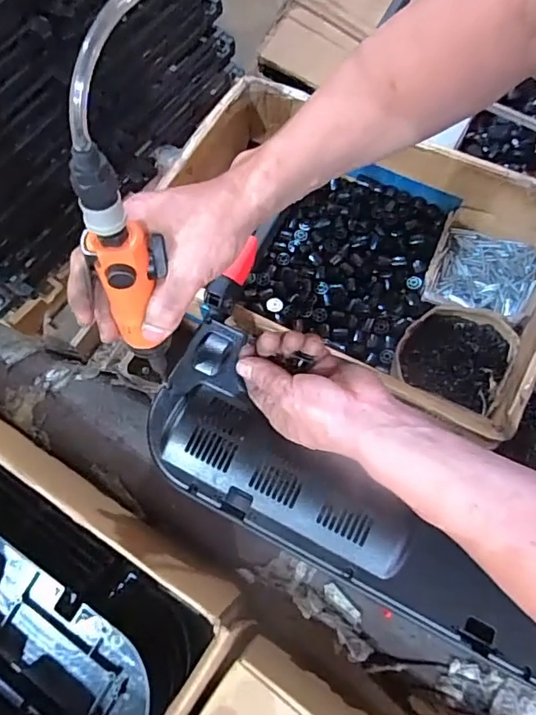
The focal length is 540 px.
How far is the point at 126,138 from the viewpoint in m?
1.448

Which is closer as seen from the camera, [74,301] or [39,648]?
[74,301]

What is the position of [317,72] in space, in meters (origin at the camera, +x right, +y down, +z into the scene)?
(0.076, -0.436, 0.799)

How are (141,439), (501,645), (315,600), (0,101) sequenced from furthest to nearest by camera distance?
(0,101)
(141,439)
(315,600)
(501,645)

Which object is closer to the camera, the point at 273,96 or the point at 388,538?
the point at 388,538

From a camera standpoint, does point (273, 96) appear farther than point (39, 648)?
Yes

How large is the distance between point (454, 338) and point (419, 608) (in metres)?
0.376

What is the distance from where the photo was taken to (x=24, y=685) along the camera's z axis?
1.729 ft

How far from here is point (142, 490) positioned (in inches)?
22.52

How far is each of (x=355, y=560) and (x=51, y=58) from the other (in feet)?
4.001

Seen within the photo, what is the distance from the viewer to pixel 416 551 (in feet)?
1.640

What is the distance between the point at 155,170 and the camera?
61.33 inches

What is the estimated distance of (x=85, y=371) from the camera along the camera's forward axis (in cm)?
62.1

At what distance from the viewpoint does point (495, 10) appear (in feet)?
1.126

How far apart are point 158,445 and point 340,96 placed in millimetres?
351

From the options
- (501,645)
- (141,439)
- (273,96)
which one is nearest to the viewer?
(501,645)

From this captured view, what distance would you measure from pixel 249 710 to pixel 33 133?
1273 millimetres

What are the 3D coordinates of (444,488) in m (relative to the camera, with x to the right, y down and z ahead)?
(0.131, 0.096, 0.402)

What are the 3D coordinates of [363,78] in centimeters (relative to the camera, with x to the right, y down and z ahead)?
(6.6, -19.4, 36.3)

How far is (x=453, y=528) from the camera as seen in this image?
0.397 meters

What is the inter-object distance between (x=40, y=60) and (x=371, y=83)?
1072 millimetres

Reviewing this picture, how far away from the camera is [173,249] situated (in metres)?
0.370

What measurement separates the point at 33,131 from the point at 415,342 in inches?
41.29
